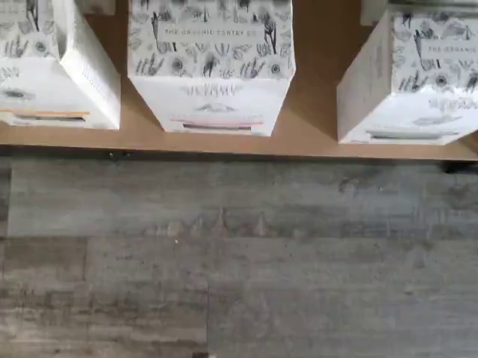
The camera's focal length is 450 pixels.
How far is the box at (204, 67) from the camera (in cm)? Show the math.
Actual size ~ 12.0 cm
Opposite edges: (128, 67), (295, 67)
Size in the image = 295 - 128 = 167 px
Distance from the camera = focal length * actual size / size in the image = 450 * 12.0 / 167 = 32.3 cm
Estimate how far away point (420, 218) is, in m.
0.57
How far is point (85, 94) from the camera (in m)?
0.39
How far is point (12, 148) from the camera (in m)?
0.55
